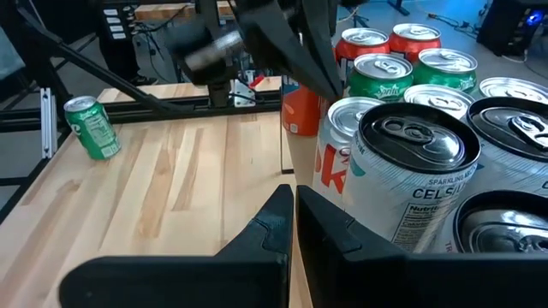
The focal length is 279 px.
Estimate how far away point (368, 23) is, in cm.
346.9
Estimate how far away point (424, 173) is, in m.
0.116
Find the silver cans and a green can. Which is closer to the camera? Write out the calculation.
Silver cans: pixel (411, 183), depth ≈ 11.8 cm
Green can: pixel (93, 127), depth ≈ 52.2 cm
Comparison: 11.8 < 52.2
Answer: silver cans
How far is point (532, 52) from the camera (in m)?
2.962
